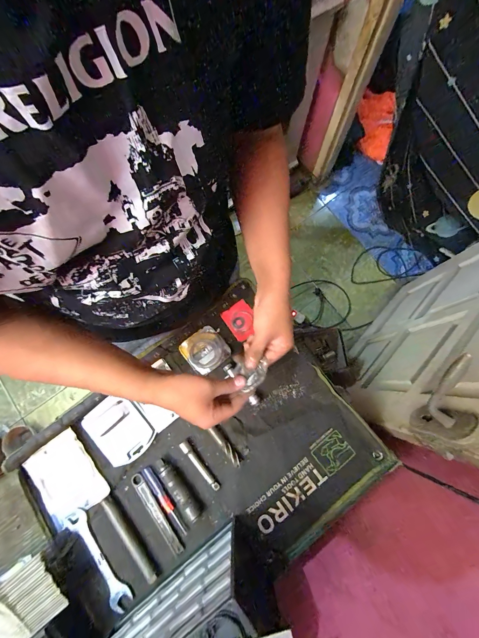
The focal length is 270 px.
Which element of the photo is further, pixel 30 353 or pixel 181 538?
pixel 181 538

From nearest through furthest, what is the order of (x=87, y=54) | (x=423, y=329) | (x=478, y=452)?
(x=87, y=54)
(x=478, y=452)
(x=423, y=329)

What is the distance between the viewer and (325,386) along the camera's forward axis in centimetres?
61.1

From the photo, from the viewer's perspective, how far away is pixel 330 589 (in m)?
0.44

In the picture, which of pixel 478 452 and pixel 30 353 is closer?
pixel 30 353

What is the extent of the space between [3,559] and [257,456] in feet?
1.75

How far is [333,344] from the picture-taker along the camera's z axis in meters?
1.04

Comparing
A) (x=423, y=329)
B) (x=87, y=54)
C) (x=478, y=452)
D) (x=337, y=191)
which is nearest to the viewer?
(x=87, y=54)

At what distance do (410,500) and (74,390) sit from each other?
1413 mm

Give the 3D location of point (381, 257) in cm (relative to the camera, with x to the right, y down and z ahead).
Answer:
(78.0, -33.7, 148.1)

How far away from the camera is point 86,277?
0.935 ft

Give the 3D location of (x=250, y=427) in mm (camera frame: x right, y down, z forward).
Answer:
(24, 237, 589)

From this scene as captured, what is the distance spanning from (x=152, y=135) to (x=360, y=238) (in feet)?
5.04

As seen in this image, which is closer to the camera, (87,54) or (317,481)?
(87,54)

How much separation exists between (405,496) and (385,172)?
1.56m

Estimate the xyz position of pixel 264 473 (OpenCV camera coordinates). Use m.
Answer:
(0.051, 0.321, 0.563)

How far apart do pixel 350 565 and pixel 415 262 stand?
1385 mm

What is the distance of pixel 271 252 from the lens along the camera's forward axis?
0.40 metres

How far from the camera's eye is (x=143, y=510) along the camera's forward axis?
1.812ft

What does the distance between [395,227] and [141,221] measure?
1.64 m

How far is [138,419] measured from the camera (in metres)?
0.58

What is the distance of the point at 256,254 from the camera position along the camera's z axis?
1.362 ft

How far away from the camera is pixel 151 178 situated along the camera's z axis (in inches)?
9.00
